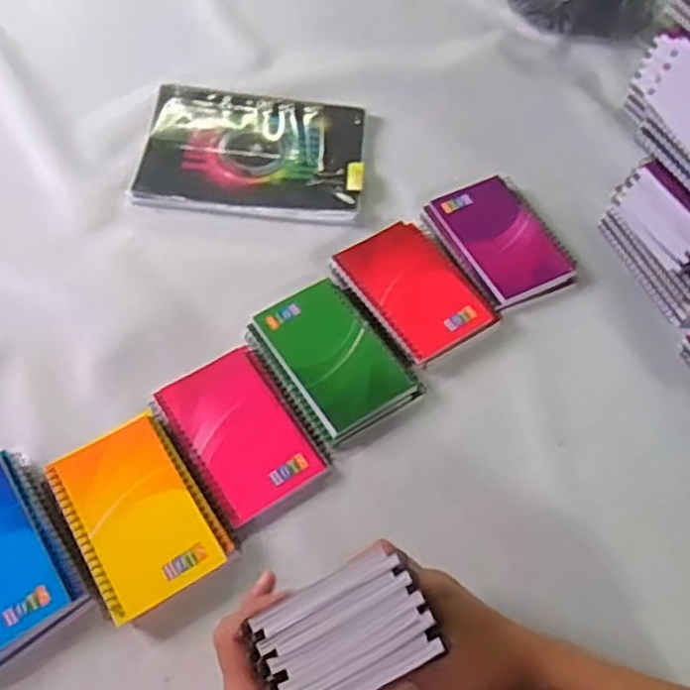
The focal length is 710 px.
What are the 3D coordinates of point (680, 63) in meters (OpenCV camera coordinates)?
(0.238, -0.199, 0.503)

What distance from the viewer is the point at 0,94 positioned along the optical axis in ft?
2.403

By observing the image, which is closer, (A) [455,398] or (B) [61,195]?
(A) [455,398]

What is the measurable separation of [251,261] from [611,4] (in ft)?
1.603

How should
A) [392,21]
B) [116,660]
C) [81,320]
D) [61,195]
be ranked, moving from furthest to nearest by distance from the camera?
[392,21], [61,195], [81,320], [116,660]

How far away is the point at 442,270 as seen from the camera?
62.8 cm

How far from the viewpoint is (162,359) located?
1.945ft

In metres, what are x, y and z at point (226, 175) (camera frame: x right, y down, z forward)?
(-0.116, -0.165, 0.691)

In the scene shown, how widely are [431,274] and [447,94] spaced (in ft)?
0.821

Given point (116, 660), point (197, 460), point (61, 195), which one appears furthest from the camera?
point (61, 195)

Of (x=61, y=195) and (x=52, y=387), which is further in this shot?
(x=61, y=195)

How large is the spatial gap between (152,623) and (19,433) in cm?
18.1

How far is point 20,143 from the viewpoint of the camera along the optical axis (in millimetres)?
705

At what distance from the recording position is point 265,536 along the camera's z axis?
0.518 meters

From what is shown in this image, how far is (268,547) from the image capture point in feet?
1.687

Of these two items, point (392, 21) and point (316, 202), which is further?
point (392, 21)

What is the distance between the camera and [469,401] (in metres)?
0.582

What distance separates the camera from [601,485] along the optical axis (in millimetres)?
561

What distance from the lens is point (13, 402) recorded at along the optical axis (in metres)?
0.564

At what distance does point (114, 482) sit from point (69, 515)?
0.121ft

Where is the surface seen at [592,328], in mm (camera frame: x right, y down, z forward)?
(217, -14, 622)

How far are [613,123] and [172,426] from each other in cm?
55.4

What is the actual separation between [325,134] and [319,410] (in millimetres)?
312
